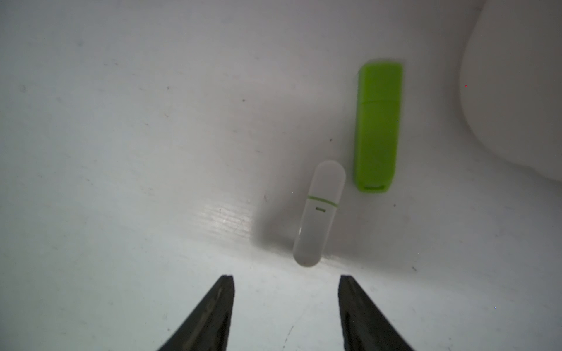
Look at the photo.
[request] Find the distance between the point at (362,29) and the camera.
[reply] 9.1 cm
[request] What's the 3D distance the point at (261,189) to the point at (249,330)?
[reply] 9.1 cm
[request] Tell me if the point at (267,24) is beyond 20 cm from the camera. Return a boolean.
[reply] false
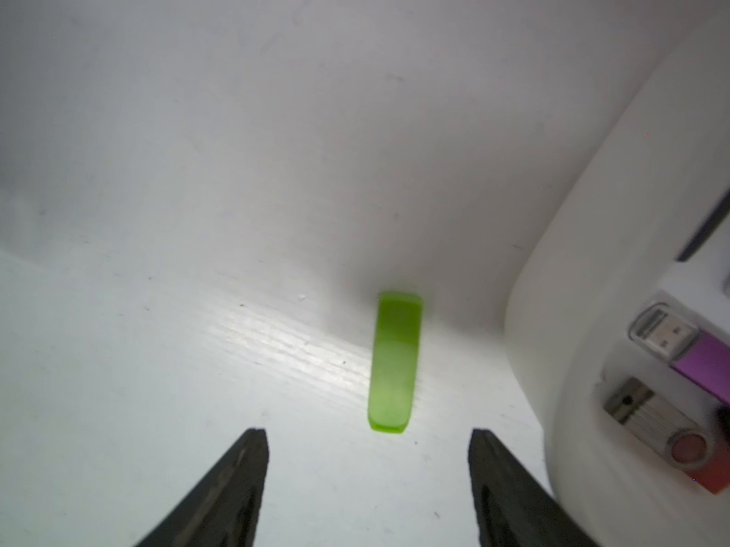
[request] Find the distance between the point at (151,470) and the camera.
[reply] 14.8 cm
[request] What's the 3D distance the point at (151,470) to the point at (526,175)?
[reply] 20.7 cm
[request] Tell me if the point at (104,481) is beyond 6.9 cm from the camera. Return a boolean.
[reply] true
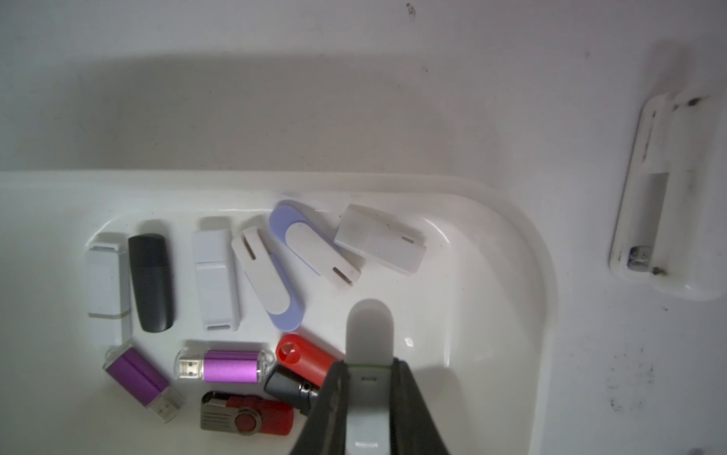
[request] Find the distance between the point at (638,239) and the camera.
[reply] 15.6 cm
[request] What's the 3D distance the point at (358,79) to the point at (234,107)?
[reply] 6.9 cm
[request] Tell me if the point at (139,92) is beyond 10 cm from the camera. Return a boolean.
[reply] true
